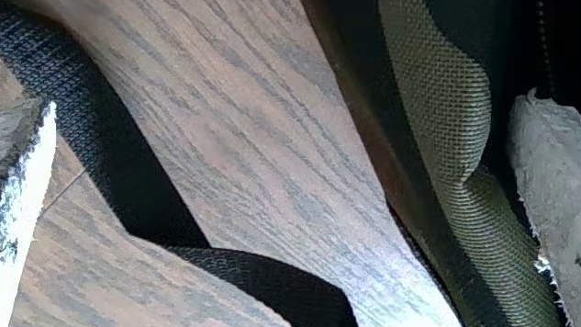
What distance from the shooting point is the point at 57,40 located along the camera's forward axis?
8.97 inches

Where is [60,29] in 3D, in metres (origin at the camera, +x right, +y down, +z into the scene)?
(-0.093, -0.054, 0.229)

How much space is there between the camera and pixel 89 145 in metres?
0.250

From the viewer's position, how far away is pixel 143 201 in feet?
0.887

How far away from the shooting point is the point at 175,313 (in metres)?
0.322

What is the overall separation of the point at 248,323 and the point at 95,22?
0.186 m

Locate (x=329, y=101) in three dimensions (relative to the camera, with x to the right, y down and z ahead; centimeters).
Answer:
(1.7, -2.8, 26.4)

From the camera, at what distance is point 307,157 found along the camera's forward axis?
10.95 inches

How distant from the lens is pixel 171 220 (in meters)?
0.280

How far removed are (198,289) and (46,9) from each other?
0.163 meters

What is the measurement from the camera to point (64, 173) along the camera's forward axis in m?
0.264

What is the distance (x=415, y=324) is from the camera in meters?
0.344

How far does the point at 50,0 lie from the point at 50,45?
0.018 meters

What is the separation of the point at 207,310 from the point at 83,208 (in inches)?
3.61

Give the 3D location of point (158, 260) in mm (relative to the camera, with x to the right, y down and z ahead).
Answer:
(-69, 50, 300)

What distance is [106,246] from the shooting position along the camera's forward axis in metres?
0.291
